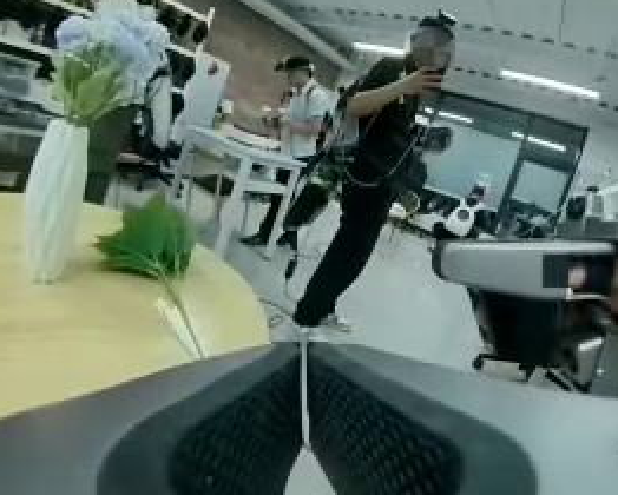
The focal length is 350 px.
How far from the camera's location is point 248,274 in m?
2.47

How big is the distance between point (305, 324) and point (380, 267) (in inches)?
66.69

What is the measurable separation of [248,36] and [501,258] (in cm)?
507.3

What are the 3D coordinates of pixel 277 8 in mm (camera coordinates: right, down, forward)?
(-433, -3300, 4215)

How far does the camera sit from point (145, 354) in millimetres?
405

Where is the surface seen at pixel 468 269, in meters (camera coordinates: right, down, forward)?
(0.091, 0.015, 0.200)

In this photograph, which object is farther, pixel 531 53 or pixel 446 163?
pixel 446 163

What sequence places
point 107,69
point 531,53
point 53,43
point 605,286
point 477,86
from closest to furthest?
point 605,286 < point 107,69 < point 53,43 < point 531,53 < point 477,86

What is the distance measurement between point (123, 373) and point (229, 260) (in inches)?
89.01

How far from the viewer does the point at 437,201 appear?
5204 mm

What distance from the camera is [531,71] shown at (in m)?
3.80

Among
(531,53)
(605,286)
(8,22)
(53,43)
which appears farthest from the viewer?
(531,53)

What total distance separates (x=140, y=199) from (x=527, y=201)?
489.2 centimetres

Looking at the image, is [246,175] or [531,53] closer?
[246,175]

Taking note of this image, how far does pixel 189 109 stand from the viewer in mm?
3581

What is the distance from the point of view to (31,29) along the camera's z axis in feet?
6.86

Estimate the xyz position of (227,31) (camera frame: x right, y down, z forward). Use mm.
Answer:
(-1065, -2774, 3999)

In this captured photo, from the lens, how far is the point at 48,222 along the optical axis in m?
0.38

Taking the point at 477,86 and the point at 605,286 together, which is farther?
the point at 477,86

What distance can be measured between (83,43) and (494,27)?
177.67 inches

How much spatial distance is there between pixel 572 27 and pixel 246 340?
4126 millimetres

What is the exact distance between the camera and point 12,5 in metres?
1.86

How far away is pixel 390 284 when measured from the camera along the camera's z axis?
3164 millimetres
